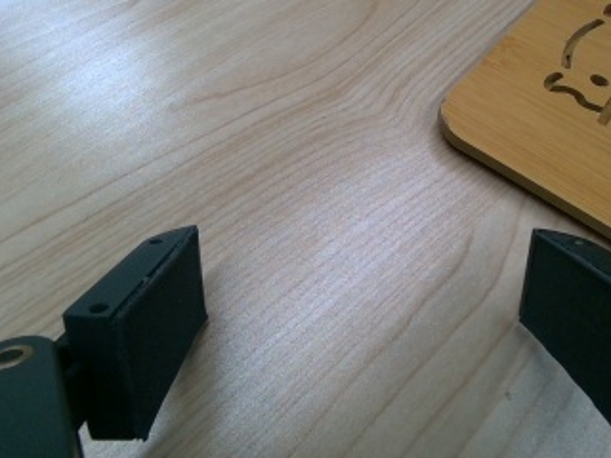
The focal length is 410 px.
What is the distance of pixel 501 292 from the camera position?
10.7 centimetres

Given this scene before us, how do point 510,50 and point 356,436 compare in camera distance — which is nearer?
point 356,436

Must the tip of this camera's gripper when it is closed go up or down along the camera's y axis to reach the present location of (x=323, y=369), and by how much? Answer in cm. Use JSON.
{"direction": "down", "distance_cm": 2.7}

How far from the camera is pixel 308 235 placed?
11.6 centimetres

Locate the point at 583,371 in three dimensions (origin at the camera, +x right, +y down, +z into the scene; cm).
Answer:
(5.1, 2.6, 7.4)

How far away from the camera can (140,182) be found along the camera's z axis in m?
0.12

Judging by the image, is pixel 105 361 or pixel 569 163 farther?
pixel 569 163

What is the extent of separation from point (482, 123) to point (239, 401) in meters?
0.10

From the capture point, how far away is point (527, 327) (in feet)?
0.33

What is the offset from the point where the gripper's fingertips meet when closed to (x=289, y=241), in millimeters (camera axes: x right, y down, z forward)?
(-20, -3, 3)

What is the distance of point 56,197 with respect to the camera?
0.12 m

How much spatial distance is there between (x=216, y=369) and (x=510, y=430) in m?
0.07

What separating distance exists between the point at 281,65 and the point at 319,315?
0.304ft

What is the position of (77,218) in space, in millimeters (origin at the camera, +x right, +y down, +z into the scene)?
(-64, -3, 118)

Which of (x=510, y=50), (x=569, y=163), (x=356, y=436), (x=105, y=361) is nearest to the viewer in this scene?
(x=105, y=361)

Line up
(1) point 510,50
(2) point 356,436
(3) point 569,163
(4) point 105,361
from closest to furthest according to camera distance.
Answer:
(4) point 105,361, (2) point 356,436, (3) point 569,163, (1) point 510,50

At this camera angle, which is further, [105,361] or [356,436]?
[356,436]

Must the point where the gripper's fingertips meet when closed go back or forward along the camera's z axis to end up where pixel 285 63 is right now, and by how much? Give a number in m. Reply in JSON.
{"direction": "forward", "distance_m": 0.037}

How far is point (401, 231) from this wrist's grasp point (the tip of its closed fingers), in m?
0.01

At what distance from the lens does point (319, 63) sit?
149 mm

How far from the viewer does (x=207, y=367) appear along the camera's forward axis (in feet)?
0.33

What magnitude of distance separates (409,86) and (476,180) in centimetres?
4.3

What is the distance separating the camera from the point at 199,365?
0.10 metres

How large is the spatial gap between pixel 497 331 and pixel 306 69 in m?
0.11

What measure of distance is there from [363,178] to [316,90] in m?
0.04

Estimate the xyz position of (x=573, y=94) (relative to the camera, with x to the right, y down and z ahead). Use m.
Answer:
(0.088, -0.044, 0.130)

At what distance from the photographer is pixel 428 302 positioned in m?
0.11
